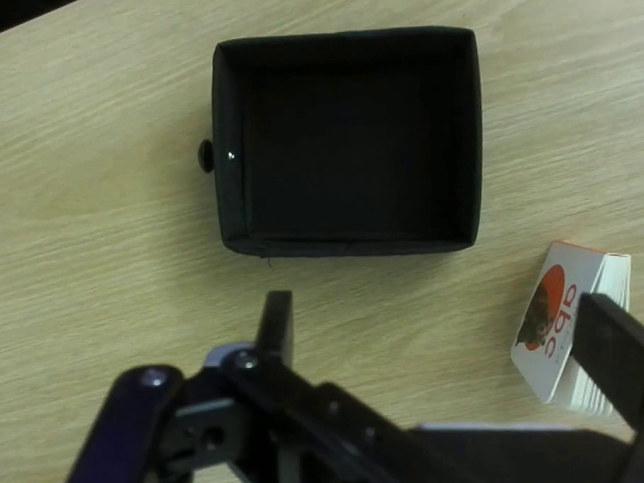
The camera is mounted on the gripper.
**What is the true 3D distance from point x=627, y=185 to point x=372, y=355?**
about 22.2 cm

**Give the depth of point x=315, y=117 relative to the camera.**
about 39.1 cm

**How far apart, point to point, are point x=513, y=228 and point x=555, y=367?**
about 12.0 cm

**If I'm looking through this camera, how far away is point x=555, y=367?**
about 28.7 cm

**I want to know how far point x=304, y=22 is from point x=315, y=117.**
about 7.1 cm

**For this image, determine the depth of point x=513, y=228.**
about 37.5 cm

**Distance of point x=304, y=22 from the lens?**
about 39.2 cm

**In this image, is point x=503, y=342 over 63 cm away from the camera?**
no

